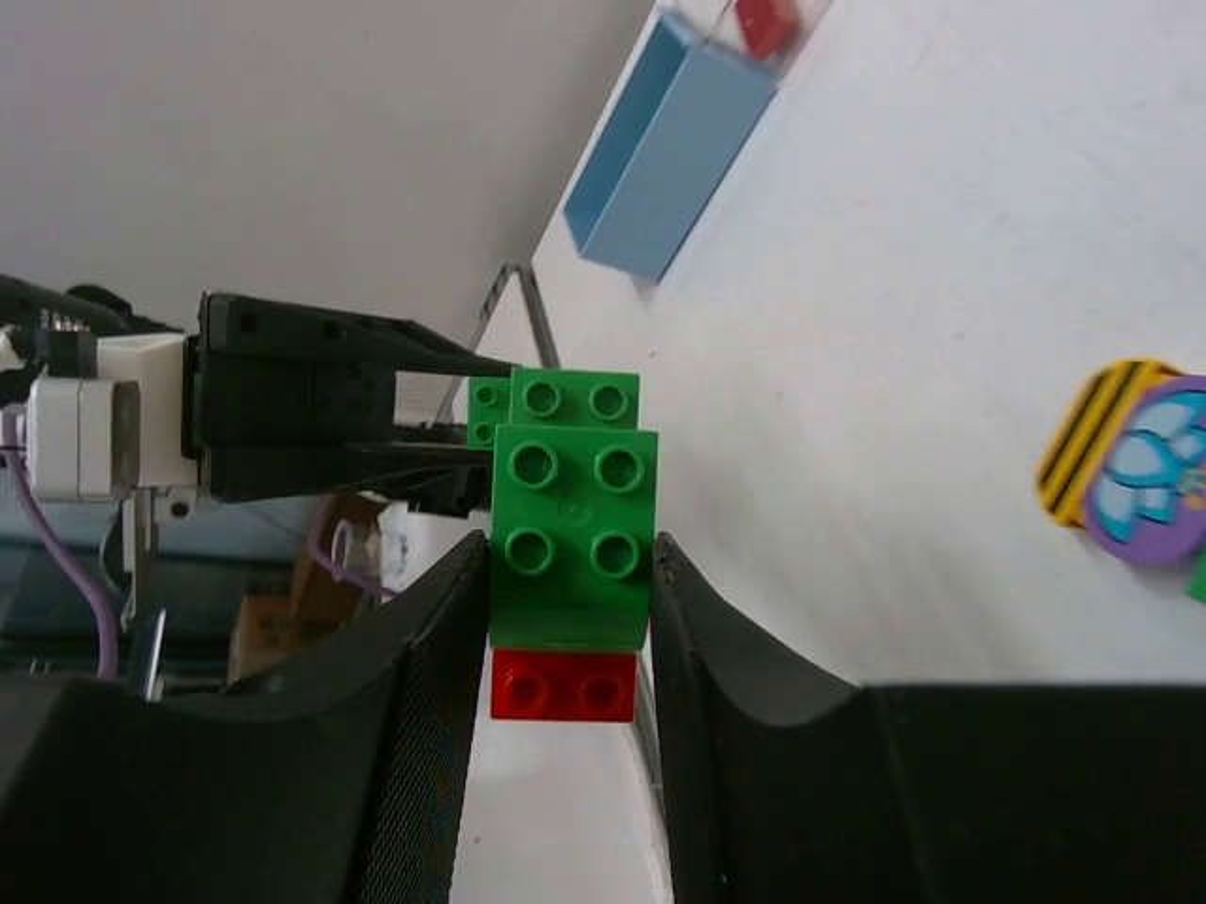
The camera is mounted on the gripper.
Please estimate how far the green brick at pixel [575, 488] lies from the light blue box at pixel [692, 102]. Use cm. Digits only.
42.5

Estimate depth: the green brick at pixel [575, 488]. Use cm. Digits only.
15.0

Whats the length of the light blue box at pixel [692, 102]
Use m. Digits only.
0.166

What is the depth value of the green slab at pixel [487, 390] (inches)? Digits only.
11.6

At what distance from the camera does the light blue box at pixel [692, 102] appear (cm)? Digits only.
49.0

